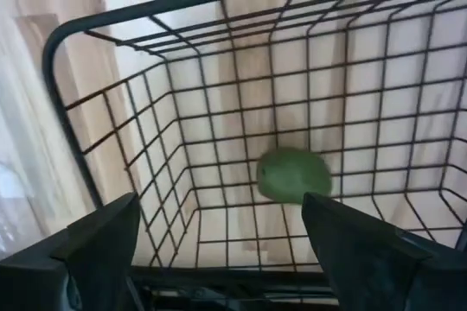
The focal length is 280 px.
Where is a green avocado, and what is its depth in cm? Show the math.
Position in the image: (295, 175)
Opposite edges: (256, 165), (331, 187)
Size in the image = sqrt((331 - 256)^2 + (187 - 165)^2) = 78 px
Actual size: about 6.6 cm
Depth = focal length * actual size / size in the image = 280 * 6.6 / 78 = 23.7 cm
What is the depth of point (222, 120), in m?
0.257
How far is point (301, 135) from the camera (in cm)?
25.5
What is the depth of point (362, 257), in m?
0.073
